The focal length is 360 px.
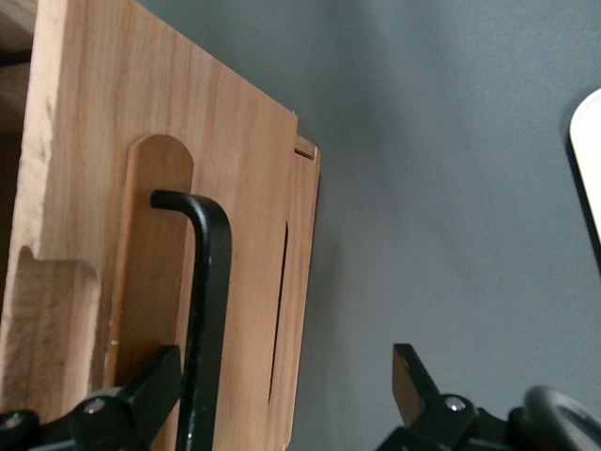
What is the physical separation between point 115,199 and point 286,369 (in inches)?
11.20

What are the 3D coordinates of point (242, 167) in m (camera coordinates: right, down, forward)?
(-0.036, -0.033, 0.207)

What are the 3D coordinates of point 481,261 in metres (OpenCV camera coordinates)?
(0.164, 0.033, 0.334)

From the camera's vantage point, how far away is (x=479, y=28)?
345 millimetres

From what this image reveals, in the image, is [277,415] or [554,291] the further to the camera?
[277,415]

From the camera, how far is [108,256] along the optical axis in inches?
5.19

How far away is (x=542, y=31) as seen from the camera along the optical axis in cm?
32.2

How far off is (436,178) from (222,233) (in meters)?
0.28

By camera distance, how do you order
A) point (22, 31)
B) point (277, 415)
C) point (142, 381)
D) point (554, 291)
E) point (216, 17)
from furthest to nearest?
point (216, 17) → point (277, 415) → point (554, 291) → point (22, 31) → point (142, 381)

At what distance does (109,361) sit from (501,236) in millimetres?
322

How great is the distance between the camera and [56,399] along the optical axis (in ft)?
0.40

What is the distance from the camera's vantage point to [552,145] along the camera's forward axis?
0.31 meters

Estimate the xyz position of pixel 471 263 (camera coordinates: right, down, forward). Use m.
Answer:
(0.156, 0.035, 0.338)

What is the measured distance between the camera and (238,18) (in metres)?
0.48

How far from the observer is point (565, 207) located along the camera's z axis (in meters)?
0.31

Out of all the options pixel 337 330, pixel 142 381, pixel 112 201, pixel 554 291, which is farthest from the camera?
pixel 337 330

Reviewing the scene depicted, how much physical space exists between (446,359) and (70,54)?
1.180 ft

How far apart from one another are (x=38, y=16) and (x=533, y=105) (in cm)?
35.9

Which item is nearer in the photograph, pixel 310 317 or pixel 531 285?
pixel 531 285

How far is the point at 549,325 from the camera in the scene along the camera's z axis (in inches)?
12.11

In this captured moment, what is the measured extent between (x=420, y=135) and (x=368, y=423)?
0.985ft

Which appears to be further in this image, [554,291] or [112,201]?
[554,291]

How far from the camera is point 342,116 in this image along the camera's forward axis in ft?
1.32
